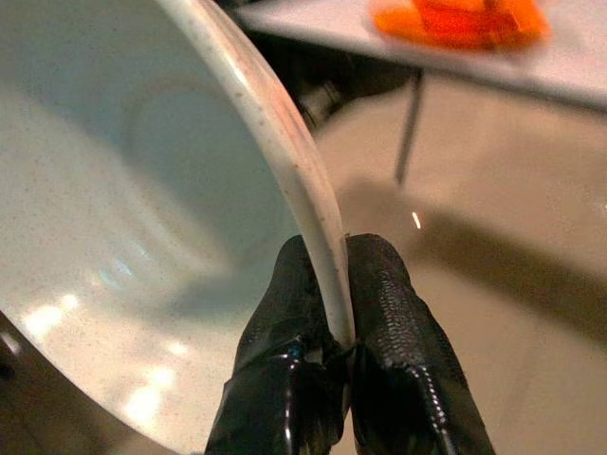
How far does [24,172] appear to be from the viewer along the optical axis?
0.468 ft

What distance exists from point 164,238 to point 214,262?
25 millimetres

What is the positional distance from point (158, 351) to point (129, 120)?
0.294 ft

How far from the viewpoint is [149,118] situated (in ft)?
0.413

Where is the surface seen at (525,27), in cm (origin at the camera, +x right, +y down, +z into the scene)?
(23.5, -20.6, 40.6)

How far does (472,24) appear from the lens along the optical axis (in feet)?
1.330

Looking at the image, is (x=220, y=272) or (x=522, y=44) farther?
(x=522, y=44)

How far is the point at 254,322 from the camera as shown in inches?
2.59

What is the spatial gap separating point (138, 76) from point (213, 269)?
71 mm

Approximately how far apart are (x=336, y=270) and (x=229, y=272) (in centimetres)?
8.7

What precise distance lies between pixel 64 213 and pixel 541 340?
103.2 cm

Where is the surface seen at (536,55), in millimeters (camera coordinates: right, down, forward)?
(251, -181, 414)

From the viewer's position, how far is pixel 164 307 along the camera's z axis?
6.19 inches

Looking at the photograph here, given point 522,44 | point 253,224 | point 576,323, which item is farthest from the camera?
point 576,323

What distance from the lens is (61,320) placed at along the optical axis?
15.6cm

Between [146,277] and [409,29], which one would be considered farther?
[409,29]

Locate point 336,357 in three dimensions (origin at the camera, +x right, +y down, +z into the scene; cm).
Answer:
(0.5, 2.2, 6.2)

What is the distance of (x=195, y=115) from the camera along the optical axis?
4.47 inches

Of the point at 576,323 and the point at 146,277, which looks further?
the point at 576,323

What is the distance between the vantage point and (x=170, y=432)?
13.7 centimetres

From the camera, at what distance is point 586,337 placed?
902mm

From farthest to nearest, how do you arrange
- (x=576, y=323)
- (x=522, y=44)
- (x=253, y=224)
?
1. (x=576, y=323)
2. (x=522, y=44)
3. (x=253, y=224)

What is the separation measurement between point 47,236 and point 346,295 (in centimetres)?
14.3
